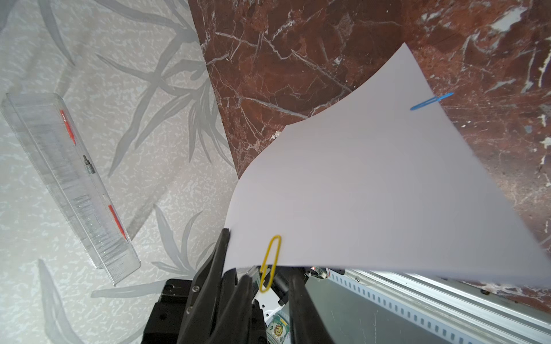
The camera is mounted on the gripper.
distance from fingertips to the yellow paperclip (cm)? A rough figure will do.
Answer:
3
